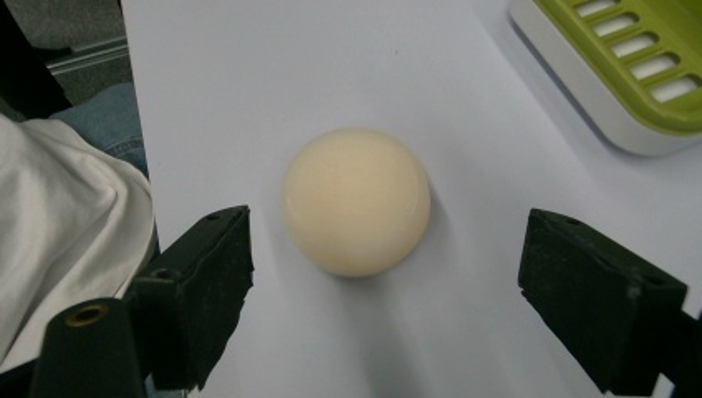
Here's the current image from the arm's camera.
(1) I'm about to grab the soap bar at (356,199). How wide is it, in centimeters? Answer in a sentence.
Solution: The soap bar at (356,199) measures 6.3 centimeters across.
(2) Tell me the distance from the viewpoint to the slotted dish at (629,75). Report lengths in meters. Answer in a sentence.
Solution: Along the camera's viewing axis, the slotted dish at (629,75) is 0.164 meters out.
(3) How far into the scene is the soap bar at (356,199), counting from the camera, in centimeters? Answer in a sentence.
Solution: The distance from the camera to the soap bar at (356,199) is 14.6 centimeters.
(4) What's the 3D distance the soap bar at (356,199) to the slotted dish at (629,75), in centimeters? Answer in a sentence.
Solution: Between the soap bar at (356,199) and the slotted dish at (629,75), the distance is 14.0 centimeters.
